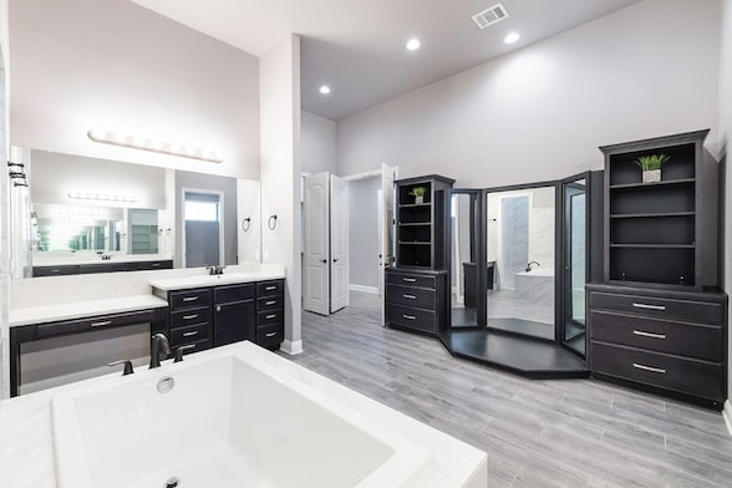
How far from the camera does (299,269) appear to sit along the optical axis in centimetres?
355

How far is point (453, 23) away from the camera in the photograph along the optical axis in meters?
3.26

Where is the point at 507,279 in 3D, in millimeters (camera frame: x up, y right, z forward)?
(-426, 1721, 3880)

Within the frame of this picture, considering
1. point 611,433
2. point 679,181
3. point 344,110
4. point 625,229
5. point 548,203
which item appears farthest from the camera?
point 344,110

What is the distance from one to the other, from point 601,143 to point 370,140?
10.9 ft

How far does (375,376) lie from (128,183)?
292 cm

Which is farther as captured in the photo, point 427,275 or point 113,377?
point 427,275

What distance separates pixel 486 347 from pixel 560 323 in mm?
879

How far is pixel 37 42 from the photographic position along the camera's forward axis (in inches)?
93.7

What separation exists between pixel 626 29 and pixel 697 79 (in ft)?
2.63

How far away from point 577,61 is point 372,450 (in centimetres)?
415

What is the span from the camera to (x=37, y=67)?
94.1 inches

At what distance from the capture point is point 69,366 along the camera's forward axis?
8.09 ft

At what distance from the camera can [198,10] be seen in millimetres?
2950

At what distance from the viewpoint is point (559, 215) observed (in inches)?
135

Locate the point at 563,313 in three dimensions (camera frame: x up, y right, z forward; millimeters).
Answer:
(-747, 2146, 3484)

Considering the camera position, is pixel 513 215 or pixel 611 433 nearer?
pixel 611 433

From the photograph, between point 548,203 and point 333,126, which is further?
point 333,126

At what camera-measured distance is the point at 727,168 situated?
7.32 ft

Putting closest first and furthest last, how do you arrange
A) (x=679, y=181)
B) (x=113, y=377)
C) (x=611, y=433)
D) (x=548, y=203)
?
(x=113, y=377), (x=611, y=433), (x=679, y=181), (x=548, y=203)

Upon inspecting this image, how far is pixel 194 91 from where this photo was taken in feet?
10.7

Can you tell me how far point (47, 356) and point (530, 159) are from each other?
498cm

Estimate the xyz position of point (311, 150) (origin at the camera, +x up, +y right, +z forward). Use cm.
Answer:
(172, -99, 566)
